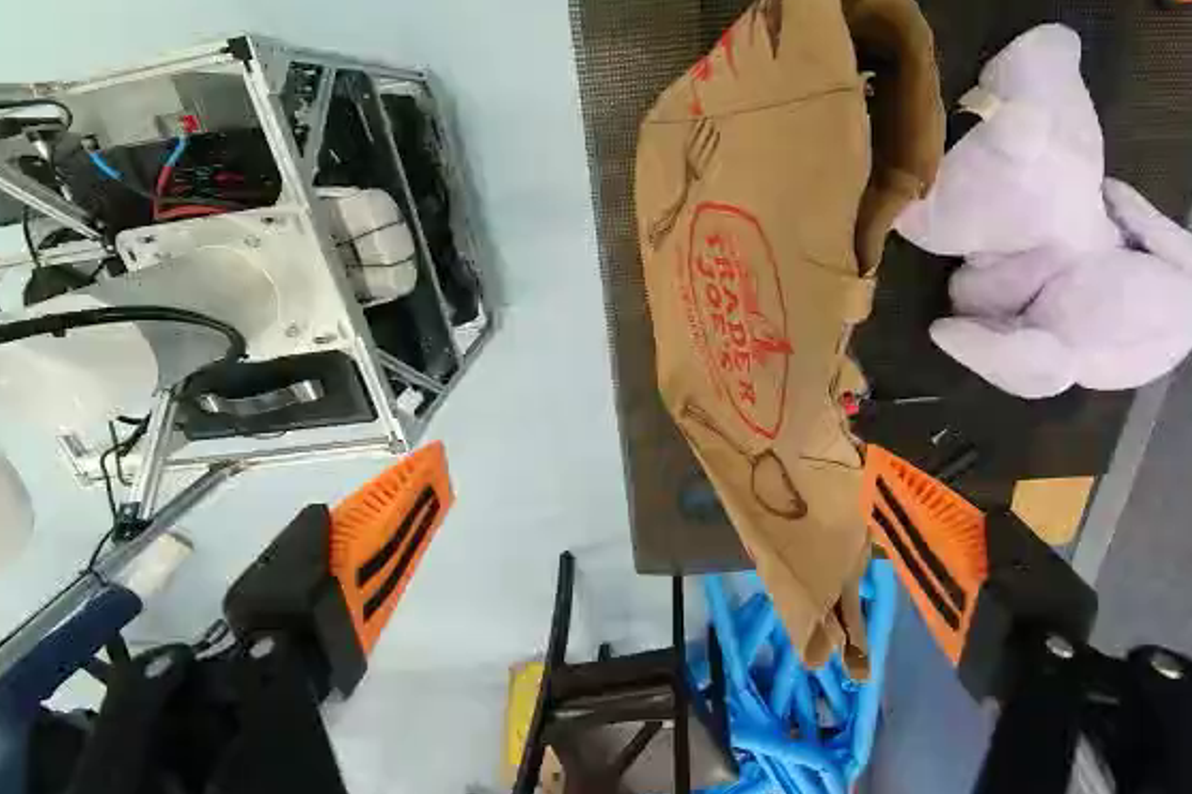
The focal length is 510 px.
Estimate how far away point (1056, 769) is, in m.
0.082
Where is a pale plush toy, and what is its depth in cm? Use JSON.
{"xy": [1079, 287], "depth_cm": 39.6}
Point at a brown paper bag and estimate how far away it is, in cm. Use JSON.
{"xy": [772, 193], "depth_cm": 27.6}
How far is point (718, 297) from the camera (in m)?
0.420
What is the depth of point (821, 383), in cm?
25.2
